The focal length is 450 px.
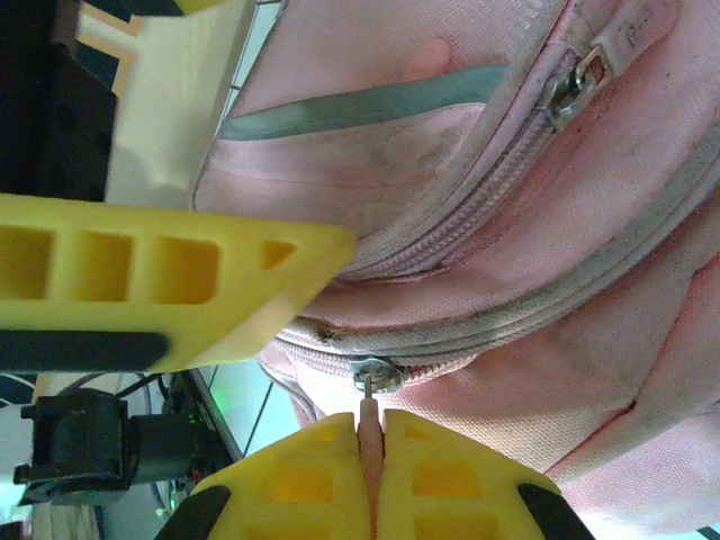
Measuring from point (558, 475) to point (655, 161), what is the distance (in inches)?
2.91

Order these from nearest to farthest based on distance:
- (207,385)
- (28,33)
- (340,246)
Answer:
(340,246), (28,33), (207,385)

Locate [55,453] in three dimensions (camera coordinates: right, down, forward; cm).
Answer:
(-23.6, 13.9, 34.1)

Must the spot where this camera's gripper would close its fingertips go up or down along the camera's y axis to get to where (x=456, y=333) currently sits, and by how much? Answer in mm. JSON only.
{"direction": "up", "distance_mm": 22}

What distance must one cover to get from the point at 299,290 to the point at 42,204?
0.140ft

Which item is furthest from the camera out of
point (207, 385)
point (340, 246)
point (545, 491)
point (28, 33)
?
point (207, 385)

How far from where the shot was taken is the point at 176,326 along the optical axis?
71 mm

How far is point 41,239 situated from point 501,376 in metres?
0.096

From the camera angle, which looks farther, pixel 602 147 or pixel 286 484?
pixel 602 147

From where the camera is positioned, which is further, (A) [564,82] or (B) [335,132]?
(B) [335,132]

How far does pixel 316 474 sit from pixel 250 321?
0.089ft

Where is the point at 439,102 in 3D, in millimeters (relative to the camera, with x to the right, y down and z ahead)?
(19, -42, 108)

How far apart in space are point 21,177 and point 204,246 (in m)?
0.061

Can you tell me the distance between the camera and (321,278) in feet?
0.284

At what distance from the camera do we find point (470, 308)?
0.094m

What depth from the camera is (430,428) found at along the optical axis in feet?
0.266

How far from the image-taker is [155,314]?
70 mm

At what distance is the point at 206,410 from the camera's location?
0.457 metres

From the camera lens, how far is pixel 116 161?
58.6cm

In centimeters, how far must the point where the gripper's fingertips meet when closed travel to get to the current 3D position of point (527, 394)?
3.9

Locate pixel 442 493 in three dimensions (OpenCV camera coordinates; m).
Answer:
(0.013, 0.034, 0.069)

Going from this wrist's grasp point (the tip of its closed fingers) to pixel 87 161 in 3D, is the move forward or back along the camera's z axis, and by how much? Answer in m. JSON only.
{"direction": "forward", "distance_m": 0.025}

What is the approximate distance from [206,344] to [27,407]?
0.381 meters

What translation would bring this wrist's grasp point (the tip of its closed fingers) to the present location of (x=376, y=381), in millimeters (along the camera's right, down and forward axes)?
(2, -9, 12)

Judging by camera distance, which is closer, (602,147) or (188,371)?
(602,147)

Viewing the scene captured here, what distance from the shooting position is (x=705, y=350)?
0.302ft

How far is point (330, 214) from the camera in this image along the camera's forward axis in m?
0.121
